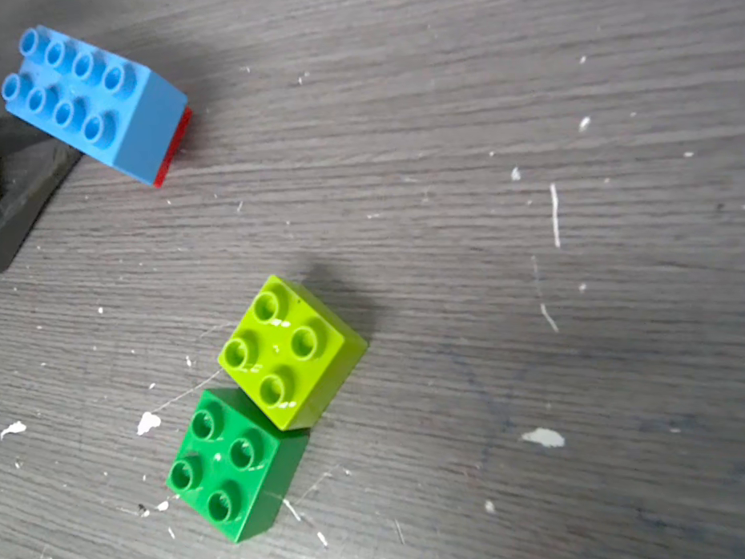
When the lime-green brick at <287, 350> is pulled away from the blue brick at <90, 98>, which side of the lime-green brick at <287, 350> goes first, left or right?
right
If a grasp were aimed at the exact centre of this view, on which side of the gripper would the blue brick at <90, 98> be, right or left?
left
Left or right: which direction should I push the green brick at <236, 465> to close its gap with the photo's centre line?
right
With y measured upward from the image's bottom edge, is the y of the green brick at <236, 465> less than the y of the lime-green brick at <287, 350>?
yes
